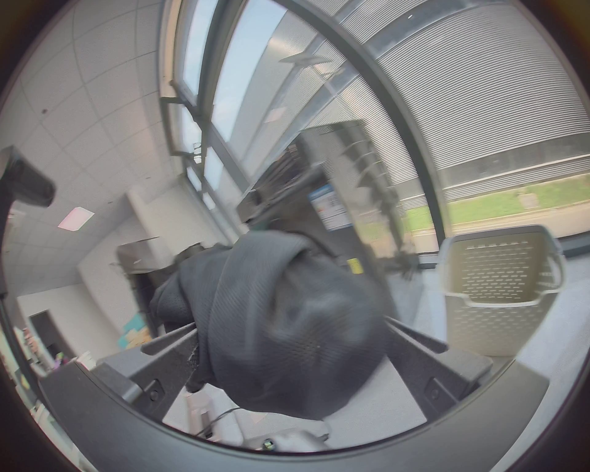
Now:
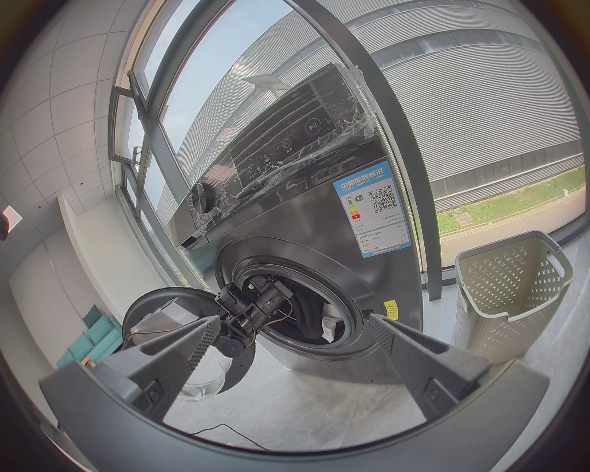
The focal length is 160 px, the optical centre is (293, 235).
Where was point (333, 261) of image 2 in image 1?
[319, 232]
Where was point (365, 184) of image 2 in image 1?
[321, 195]
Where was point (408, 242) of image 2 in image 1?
[350, 223]
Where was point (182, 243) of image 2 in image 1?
[245, 221]
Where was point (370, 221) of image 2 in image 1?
[327, 212]
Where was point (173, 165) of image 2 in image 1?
[229, 156]
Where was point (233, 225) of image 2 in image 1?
[271, 212]
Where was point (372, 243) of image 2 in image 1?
[331, 224]
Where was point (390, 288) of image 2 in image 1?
[350, 250]
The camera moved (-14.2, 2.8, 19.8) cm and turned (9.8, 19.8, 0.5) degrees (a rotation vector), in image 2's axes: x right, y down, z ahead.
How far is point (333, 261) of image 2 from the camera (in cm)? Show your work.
In image 1: (319, 232)
Lens distortion: small
Corrected for the turn = (319, 232) rotated by (-9.8, -19.8, -0.5) degrees = (263, 260)
Disparity in x = 263 - 333 = -70 px
Pixels from centre = 263 - 293 = -30 px
Depth = (focal length * move right - pixels from centre * move ahead) / disparity = (160 * (-14.2) - (-30) * 19.8) / (-70) = (-2272 - (-594)) / (-70) = -1678 / (-70) = 24.0 cm
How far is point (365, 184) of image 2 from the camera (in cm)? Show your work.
In image 1: (321, 195)
Lens distortion: small
Corrected for the turn = (321, 195) rotated by (-9.8, -19.8, -0.5) degrees = (265, 223)
Disparity in x = 265 - 365 = -100 px
Pixels from centre = 265 - 293 = -28 px
Depth = (focal length * move right - pixels from centre * move ahead) / disparity = (160 * (-14.2) - (-28) * 19.8) / (-100) = (-2272 - (-554.4)) / (-100) = -1717.6 / (-100) = 17.2 cm
